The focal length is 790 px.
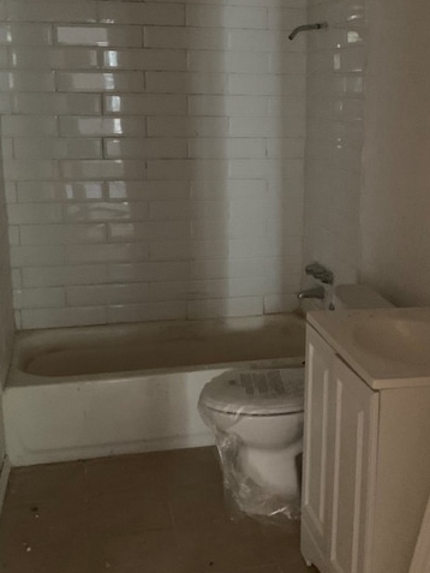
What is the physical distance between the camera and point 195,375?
295 cm

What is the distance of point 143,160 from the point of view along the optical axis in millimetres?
3443

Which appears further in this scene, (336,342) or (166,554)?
(166,554)

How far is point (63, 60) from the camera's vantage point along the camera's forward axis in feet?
10.8

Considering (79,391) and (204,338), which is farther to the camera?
(204,338)

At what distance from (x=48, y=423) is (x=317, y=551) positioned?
3.80 feet

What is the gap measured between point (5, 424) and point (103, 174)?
3.78 ft

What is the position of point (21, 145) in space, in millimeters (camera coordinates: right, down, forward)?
(-806, -589, 3336)

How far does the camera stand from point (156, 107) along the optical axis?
11.1 ft

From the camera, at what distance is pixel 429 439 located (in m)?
1.72

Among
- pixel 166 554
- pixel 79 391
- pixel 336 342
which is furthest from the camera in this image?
pixel 79 391

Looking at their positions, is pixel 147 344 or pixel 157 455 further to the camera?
pixel 147 344

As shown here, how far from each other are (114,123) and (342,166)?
1.03 metres

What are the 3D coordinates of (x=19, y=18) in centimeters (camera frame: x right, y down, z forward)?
(-79, -109, 322)

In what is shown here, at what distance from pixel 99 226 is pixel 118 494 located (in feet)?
4.08

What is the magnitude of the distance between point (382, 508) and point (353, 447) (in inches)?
6.1

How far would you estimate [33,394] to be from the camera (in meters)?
2.85

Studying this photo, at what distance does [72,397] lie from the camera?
9.44 feet

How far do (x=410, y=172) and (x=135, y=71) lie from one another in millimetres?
1479

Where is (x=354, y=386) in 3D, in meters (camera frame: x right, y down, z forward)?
(0.32, 0.23, 1.80)

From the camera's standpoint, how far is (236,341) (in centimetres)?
354

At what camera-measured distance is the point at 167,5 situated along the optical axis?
10.8ft

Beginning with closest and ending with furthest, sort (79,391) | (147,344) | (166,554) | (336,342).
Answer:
(336,342)
(166,554)
(79,391)
(147,344)
